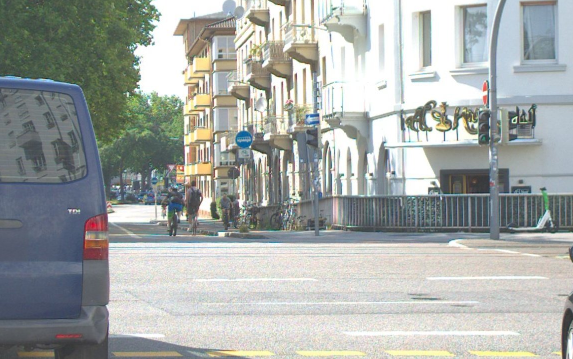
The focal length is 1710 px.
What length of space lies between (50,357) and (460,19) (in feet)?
132

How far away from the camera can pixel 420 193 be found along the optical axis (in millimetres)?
45767

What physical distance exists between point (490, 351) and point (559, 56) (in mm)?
35522

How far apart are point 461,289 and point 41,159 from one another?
10.6 metres

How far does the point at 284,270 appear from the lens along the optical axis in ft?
72.0

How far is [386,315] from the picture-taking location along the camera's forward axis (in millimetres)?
16435

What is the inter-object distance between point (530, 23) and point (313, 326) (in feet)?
111

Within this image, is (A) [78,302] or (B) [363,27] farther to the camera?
(B) [363,27]

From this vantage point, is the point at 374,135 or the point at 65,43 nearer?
the point at 65,43

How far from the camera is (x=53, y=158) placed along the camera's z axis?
9985 mm

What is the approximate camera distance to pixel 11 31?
44.0m

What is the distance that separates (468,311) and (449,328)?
154 cm

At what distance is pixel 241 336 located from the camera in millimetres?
14391

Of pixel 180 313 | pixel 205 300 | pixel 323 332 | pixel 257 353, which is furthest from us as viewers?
pixel 205 300

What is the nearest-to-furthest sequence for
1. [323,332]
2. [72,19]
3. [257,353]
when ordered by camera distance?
[257,353] < [323,332] < [72,19]

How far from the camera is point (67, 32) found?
4526cm

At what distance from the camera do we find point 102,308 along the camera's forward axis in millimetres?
10038

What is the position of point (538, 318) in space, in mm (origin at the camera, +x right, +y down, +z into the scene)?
(2417, 1320, 16590)

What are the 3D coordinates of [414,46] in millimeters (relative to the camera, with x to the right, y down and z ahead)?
(3839, -3949, 51615)

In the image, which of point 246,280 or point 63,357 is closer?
point 63,357

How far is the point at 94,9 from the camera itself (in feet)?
156

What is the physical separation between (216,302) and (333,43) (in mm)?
53038

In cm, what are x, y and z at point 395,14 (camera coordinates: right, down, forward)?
(345, -520, 5459)
